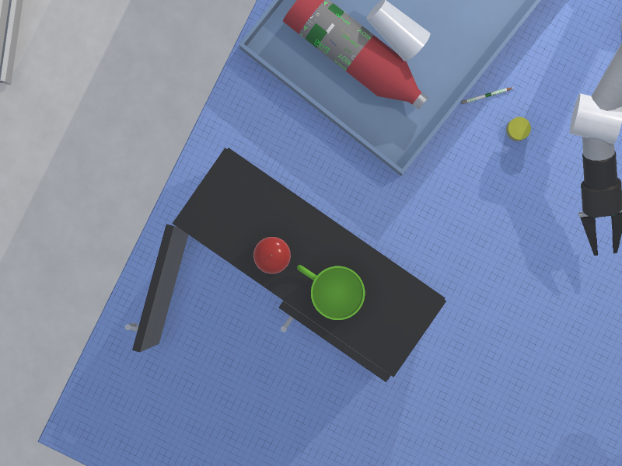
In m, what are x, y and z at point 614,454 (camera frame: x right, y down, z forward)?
(0.589, 0.430, 3.937)

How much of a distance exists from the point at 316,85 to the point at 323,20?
0.145m

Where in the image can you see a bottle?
(354,50)

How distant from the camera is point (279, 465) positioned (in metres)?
3.937

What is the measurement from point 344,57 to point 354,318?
0.607 meters

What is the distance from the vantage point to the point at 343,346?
3.503 m

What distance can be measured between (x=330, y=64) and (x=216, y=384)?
2.166ft

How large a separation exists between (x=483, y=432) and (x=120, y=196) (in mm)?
1282

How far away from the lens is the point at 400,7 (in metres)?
3.953

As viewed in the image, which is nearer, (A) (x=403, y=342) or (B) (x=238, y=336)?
(A) (x=403, y=342)

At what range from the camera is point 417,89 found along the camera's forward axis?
3894 millimetres

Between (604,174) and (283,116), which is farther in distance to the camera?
(283,116)

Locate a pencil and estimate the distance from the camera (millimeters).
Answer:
(486, 95), 3945 millimeters

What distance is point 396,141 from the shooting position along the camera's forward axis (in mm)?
3947

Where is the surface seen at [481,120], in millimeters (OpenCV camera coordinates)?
(332, -219, 3951)

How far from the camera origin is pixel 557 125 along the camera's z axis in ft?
12.961

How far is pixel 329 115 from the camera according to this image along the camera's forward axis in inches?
152.61

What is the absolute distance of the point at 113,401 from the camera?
3.940 meters
